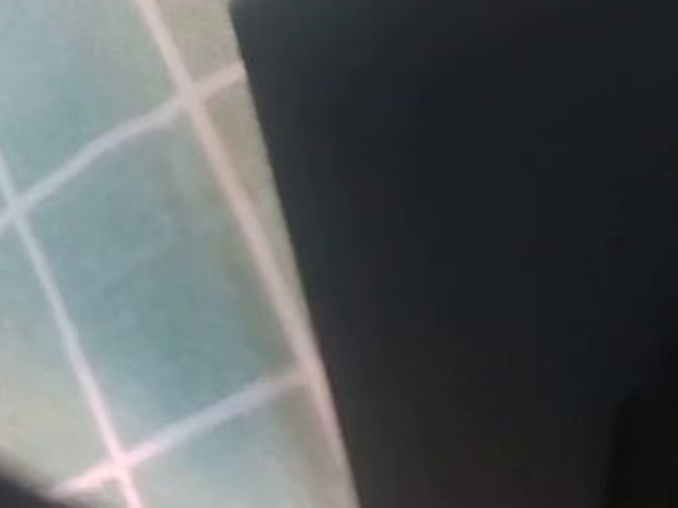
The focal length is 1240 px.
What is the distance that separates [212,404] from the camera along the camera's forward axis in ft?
0.723

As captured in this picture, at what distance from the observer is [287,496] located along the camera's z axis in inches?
8.36

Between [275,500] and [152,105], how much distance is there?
7.7cm

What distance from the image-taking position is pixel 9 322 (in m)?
0.241

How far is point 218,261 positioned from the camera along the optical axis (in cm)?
22.2

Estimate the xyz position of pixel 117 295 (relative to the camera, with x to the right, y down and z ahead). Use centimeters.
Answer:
(-4.2, 0.8, 23.1)

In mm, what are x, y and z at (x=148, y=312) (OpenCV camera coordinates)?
(-35, 11, 228)

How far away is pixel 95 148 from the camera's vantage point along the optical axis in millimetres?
237

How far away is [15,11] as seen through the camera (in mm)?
248

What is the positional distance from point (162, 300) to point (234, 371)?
0.020 metres

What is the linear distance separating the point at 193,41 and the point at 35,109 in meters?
0.039

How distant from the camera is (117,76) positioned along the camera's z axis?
9.31 inches

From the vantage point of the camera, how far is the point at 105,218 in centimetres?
23.4

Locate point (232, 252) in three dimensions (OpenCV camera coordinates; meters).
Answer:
(-0.019, 0.000, 0.220)

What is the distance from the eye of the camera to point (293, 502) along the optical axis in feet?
0.694
